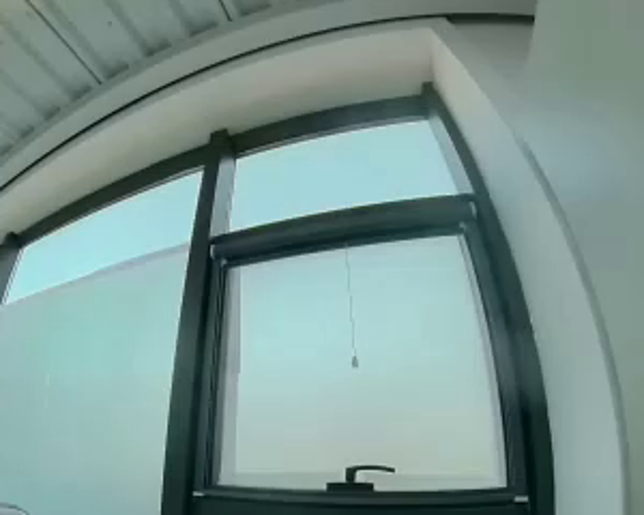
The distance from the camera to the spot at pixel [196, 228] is 1164 mm.
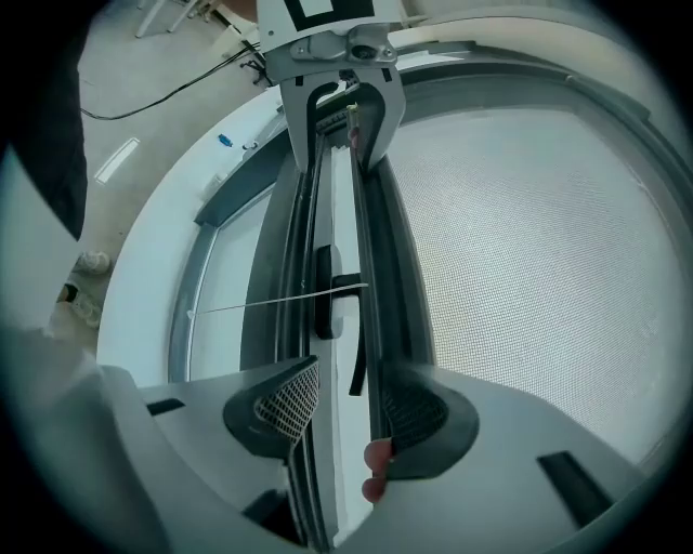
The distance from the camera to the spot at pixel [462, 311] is 153 mm.
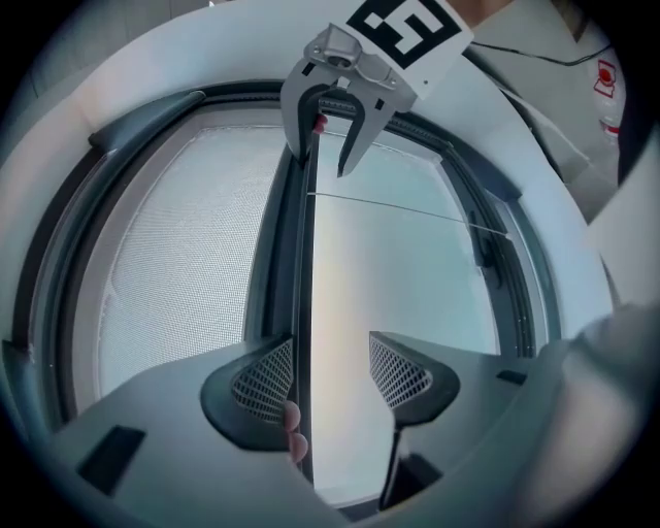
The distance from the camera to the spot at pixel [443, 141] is 361 mm.
